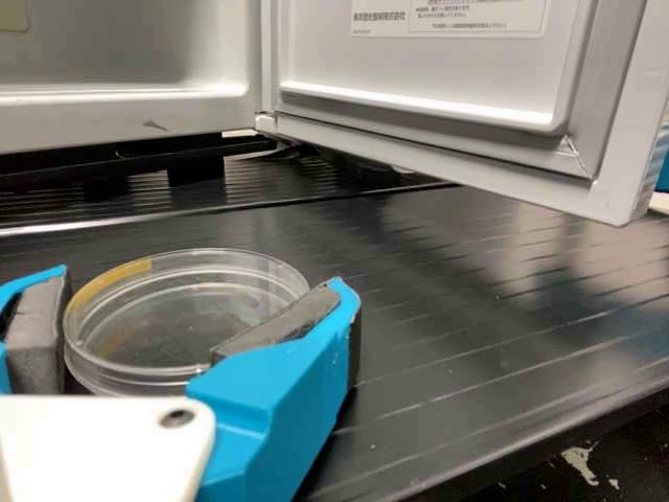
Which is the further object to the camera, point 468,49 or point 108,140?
point 108,140

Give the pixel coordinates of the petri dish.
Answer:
(178, 315)

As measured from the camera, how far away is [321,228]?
0.32 meters

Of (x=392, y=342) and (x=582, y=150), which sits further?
(x=582, y=150)

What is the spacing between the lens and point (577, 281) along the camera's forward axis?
25.5 cm

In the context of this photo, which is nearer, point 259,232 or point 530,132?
point 530,132

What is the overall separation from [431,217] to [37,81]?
51.1 centimetres

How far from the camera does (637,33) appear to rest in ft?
0.66

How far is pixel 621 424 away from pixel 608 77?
14.9 centimetres

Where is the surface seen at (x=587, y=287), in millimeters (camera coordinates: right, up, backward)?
(136, -21, -250)

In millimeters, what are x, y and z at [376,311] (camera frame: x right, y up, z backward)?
(21, -30, -218)

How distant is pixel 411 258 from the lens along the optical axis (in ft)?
0.91

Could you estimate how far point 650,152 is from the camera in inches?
8.24

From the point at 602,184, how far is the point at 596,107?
37 mm

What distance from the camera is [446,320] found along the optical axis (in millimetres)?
214

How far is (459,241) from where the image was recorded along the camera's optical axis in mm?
305

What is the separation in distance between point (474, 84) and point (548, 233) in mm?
119

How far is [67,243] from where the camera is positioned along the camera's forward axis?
28.1cm
